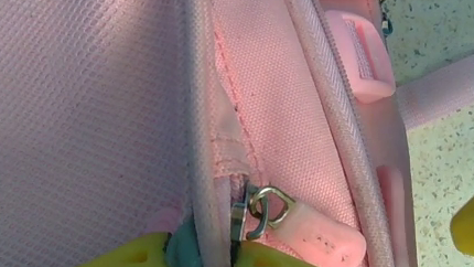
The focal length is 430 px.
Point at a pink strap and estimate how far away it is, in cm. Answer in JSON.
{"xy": [456, 85], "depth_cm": 25.1}
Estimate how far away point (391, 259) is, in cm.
11.0
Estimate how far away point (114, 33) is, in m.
0.124
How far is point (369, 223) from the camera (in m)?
0.112
